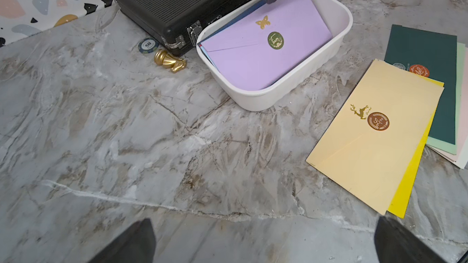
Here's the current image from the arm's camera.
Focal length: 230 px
If the image were mirrored left-to-right, which side would the lilac sealed envelope at (253, 55) be on relative to the poker chip at (147, 44), left or right?
A: left
B: right
=> A
To shift a zoomed-in viewing window from the lilac sealed envelope at (253, 55) over to the gold chess knight at (170, 61), would the window move right or left?
A: right
B: left
=> B
In a list sorted by increasing x-coordinate, would an object exactly at the image centre come before or after the poker chip at (147, 44)?
A: before
B: after
=> B
